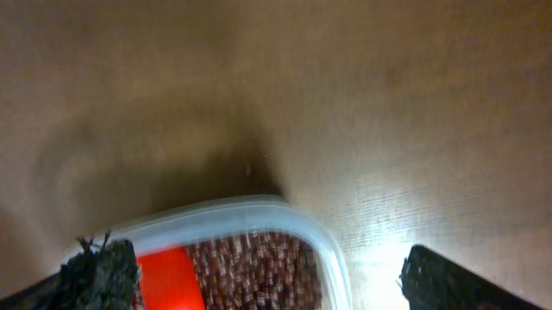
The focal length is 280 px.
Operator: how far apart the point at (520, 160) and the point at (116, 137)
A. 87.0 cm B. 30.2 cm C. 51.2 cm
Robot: B
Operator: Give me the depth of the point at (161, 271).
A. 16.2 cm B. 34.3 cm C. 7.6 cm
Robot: A
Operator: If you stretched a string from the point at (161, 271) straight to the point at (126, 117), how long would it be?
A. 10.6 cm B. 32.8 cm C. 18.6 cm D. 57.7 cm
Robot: A
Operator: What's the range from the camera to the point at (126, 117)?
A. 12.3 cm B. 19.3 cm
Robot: B
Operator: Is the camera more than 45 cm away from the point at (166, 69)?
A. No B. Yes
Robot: A
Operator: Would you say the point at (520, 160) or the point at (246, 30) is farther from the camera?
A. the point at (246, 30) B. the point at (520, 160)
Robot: B
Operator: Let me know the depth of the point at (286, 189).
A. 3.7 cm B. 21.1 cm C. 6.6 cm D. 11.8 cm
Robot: B
